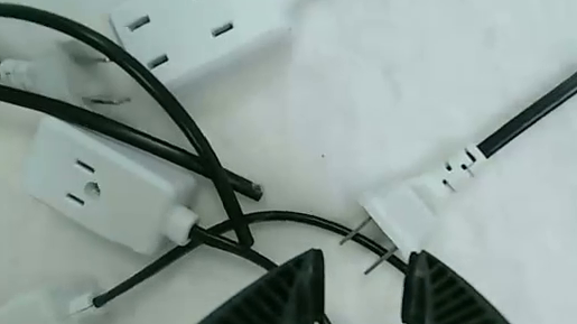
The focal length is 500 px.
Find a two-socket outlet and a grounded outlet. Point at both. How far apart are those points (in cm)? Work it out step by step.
Two-socket outlet: at (203, 17), depth ≈ 16.4 cm
Grounded outlet: at (101, 188), depth ≈ 16.5 cm
Gap across the image ≈ 6.5 cm
Depth gap = 16.5 - 16.4 = 0.1 cm
Distance = √(gap across the image² + depth gap²) = √(6.5² + 0.1²) = 6.5 cm
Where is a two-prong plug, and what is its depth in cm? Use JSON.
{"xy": [407, 212], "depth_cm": 17.0}
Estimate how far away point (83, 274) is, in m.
0.19
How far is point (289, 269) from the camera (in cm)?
12.2
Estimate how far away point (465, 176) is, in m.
0.17
